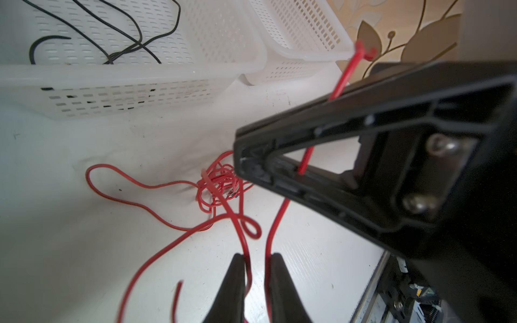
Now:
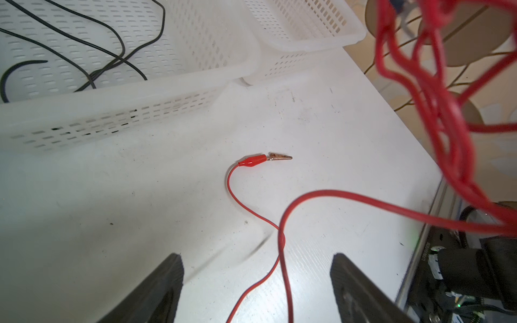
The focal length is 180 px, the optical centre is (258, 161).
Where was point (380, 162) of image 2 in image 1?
hidden
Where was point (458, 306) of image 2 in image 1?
[419, 297]
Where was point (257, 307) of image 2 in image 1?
hidden
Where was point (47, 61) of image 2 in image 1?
[70, 38]
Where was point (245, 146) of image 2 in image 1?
hidden
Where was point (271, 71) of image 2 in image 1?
[272, 74]
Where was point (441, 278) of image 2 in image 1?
[406, 271]
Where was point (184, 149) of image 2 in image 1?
[189, 133]
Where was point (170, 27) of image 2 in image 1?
[183, 24]
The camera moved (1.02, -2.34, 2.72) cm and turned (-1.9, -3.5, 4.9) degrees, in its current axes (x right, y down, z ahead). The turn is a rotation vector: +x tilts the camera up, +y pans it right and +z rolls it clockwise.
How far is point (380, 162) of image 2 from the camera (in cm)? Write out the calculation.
In image 1: hidden, so can't triangulate
Estimated depth ≈ 37.7 cm
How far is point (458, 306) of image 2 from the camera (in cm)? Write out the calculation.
In image 1: (419, 297)
Lens distortion: small, but non-square pixels can throw off triangulation
Estimated depth ≈ 28.7 cm
